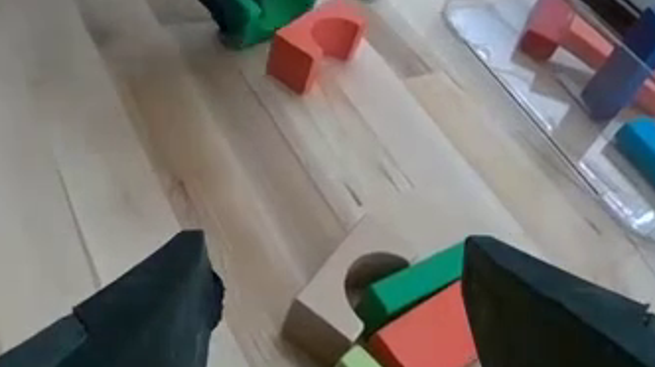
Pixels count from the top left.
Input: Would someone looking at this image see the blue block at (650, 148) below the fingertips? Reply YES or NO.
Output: NO
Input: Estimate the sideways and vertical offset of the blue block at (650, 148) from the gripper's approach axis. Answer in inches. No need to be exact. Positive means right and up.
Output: [8, -3]
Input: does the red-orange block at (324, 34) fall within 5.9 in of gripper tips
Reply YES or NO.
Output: NO
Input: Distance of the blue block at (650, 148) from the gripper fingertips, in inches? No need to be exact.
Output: 14
